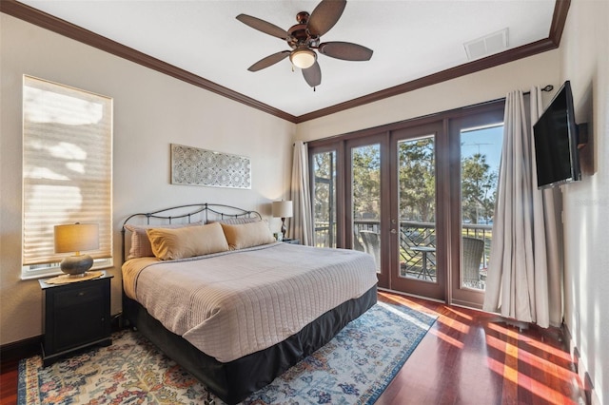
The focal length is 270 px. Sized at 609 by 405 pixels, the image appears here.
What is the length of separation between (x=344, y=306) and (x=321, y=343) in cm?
42

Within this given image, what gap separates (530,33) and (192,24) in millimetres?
3266

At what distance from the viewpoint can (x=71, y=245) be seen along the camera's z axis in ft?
7.17

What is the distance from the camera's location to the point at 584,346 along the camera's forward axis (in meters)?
1.87

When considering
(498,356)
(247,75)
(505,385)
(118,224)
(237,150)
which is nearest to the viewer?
(505,385)

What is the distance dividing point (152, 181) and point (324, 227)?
276 centimetres

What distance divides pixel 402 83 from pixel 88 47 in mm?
3658

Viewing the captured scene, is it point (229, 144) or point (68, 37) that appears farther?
point (229, 144)

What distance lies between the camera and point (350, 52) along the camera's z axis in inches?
91.8

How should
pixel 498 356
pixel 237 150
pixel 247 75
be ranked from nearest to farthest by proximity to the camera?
1. pixel 498 356
2. pixel 247 75
3. pixel 237 150

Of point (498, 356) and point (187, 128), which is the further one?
point (187, 128)

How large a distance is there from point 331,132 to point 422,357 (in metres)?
3.47

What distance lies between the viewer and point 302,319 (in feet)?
6.40

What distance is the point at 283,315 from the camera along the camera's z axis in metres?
1.81

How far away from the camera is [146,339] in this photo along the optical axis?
252cm

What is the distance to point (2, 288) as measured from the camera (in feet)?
7.26

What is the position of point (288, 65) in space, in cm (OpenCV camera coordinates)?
(-19, -165, 323)

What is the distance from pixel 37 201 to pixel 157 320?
1559 millimetres

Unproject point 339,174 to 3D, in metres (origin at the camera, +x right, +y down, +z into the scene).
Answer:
(0.58, -0.47, 4.52)

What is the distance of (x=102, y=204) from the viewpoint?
2.77m

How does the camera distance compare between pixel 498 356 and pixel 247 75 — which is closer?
pixel 498 356

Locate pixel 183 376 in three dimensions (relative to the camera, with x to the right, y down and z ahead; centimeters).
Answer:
(-88, 127, 196)

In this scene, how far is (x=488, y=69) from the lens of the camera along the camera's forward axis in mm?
3115
